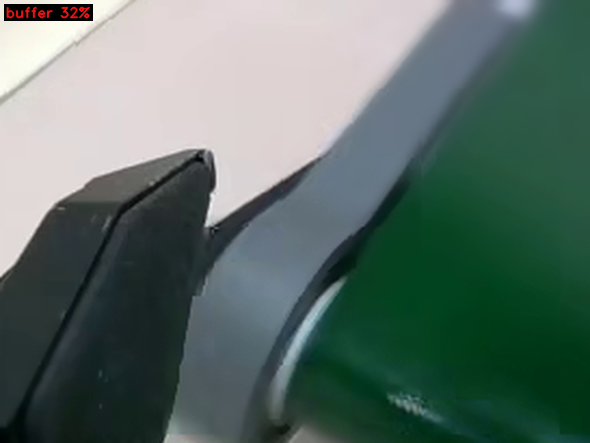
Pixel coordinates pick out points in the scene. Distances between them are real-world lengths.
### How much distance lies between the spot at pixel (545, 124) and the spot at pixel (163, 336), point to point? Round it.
about 3 in

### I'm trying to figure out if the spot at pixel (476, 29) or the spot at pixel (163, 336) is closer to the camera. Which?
the spot at pixel (163, 336)

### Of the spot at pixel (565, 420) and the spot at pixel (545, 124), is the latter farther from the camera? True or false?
true

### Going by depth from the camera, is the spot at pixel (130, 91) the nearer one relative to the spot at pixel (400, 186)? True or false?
false

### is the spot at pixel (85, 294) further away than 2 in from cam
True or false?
true

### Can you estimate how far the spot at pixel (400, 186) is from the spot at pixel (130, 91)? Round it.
about 5 in

